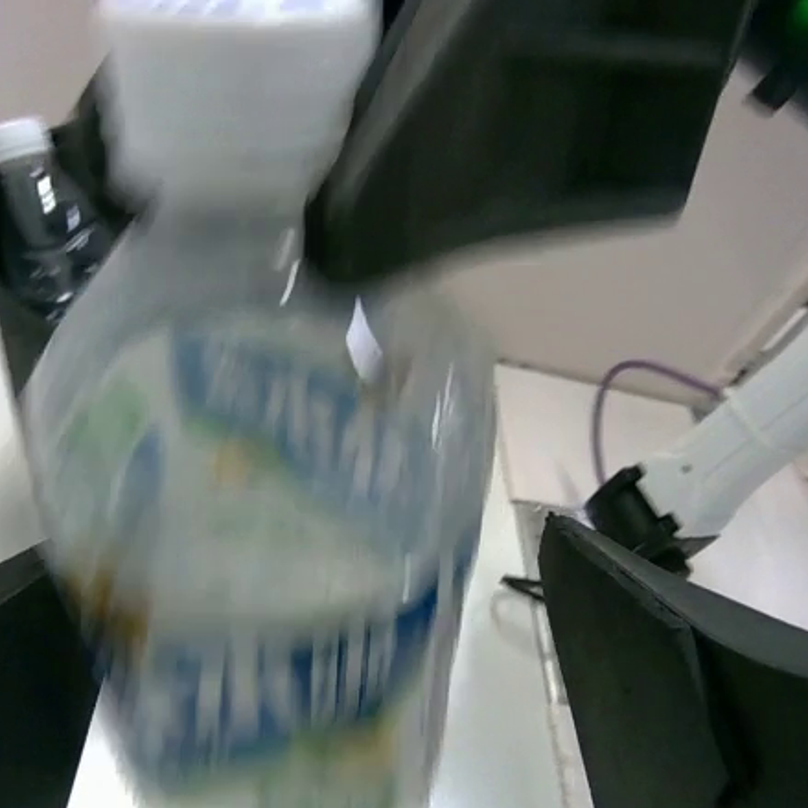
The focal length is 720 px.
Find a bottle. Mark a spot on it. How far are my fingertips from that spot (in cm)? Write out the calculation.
Where the fingertips would meet: pixel (327, 532), depth ≈ 14.9 cm
Bottle: pixel (56, 247), depth ≈ 38.9 cm
Ahead = object depth - fingertip depth = 38.9 - 14.9 = 24.0 cm
Right of the fingertips ≈ -15.8 cm
Down from the fingertips ≈ -12.4 cm
Total distance = sqrt(ahead^2 + right^2 + down^2) = sqrt(24.0^2 + (-15.8)^2 + (-12.4)^2) = 31.3 cm
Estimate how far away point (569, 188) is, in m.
0.111
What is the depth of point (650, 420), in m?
0.861
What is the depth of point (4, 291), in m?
0.339
